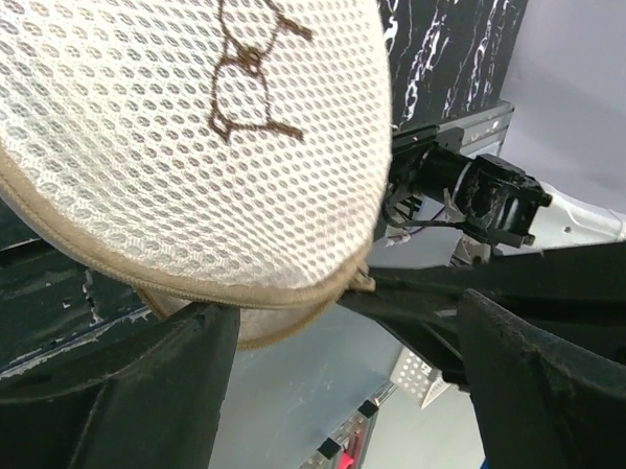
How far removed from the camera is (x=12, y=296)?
0.812 feet

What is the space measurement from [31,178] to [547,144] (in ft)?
2.425

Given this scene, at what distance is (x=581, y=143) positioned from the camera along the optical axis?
65.3cm

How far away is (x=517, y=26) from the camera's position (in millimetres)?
604

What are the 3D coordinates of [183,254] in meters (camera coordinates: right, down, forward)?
(-0.035, 0.005, 0.126)

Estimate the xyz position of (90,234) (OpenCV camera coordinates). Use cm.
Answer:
(-5.2, 0.0, 11.0)

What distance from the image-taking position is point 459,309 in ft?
0.462

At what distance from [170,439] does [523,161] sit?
2.484ft

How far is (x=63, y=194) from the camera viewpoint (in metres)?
0.108

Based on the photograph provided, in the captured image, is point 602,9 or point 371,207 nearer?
point 371,207

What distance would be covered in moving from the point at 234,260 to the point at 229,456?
1.442 ft

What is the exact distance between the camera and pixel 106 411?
7.1 cm

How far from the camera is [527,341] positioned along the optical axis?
0.294 feet

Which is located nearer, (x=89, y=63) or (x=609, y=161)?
(x=89, y=63)

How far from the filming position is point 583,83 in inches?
24.50

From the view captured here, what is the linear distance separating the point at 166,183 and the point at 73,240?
0.097ft

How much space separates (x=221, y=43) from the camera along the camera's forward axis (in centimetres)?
14.2

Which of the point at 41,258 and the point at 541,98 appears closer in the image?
the point at 41,258

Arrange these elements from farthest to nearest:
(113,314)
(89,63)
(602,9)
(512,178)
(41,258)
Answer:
(602,9) > (512,178) > (113,314) > (41,258) > (89,63)

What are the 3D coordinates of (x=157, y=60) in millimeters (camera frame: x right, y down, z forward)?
(-43, -48, 128)

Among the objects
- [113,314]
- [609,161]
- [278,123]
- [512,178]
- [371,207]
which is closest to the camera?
[278,123]

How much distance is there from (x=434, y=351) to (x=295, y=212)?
0.106 meters

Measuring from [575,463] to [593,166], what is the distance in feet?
2.352
